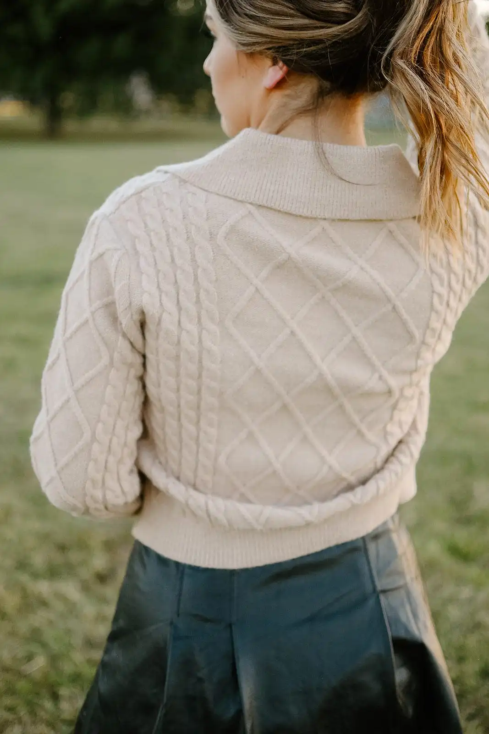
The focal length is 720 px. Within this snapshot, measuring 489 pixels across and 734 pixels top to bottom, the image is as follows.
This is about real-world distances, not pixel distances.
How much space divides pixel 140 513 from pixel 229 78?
2.32ft

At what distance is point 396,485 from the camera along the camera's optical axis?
1198 mm

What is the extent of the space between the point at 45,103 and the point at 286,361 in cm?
2844

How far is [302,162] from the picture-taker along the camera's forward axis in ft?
3.13

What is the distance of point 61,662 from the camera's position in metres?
2.12

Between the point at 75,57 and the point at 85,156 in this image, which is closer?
the point at 85,156

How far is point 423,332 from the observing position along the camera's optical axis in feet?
3.40

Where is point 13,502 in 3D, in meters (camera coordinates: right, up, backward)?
(-0.93, -0.55, -2.92)

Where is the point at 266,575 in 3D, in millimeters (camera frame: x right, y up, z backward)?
(34, -322, -1117)

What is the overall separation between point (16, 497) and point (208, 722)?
2049 millimetres

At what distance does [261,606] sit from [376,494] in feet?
0.81

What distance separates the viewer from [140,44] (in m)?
28.3

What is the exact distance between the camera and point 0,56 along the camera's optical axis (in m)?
27.1

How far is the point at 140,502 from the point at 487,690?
1376 mm

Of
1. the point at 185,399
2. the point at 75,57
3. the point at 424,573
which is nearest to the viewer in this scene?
the point at 185,399

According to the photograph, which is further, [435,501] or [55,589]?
[435,501]

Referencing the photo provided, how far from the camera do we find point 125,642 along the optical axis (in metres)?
1.19

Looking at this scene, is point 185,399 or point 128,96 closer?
point 185,399

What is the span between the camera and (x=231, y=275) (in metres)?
0.94

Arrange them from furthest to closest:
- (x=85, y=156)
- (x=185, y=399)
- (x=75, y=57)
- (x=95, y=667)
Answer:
1. (x=75, y=57)
2. (x=85, y=156)
3. (x=95, y=667)
4. (x=185, y=399)

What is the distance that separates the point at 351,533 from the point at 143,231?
1.89 feet

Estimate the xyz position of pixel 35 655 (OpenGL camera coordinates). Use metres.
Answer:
(-0.62, -0.85, -2.14)

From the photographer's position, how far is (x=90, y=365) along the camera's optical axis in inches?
38.7
